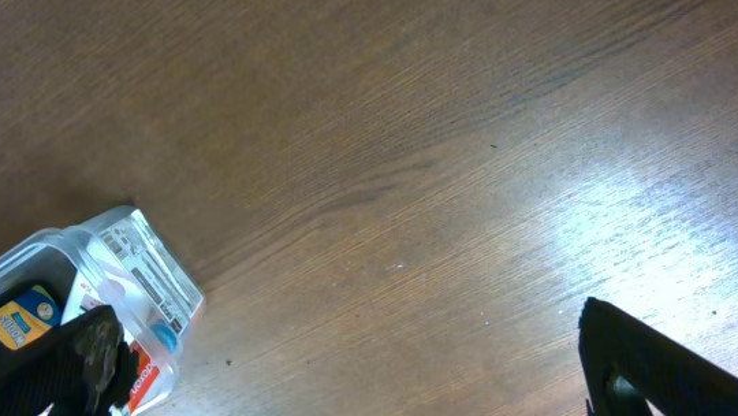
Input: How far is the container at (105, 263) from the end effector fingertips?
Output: approx 9.5 inches
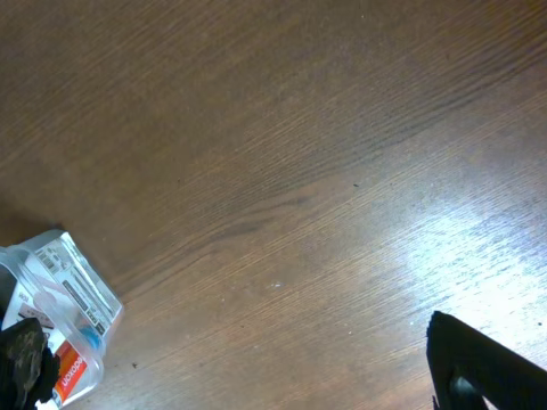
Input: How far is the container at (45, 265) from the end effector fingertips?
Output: approx 9.8 inches
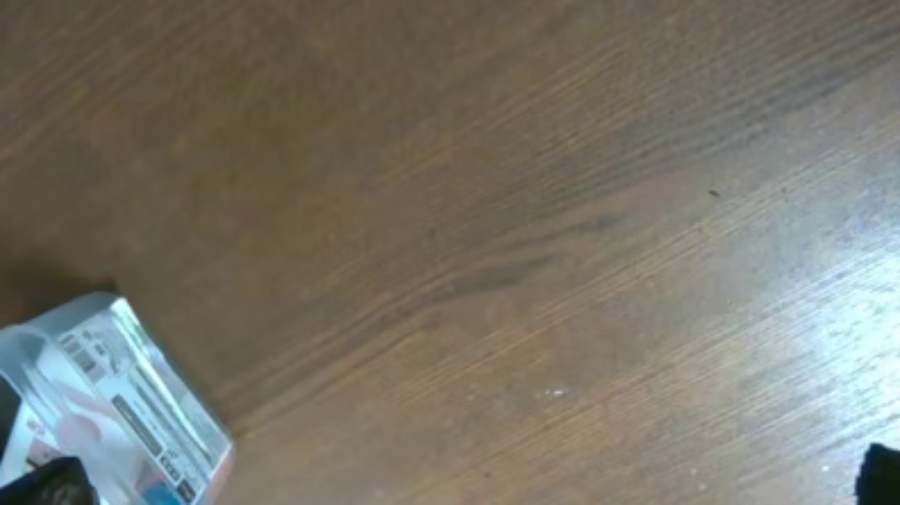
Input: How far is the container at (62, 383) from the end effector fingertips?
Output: approx 9.2 inches
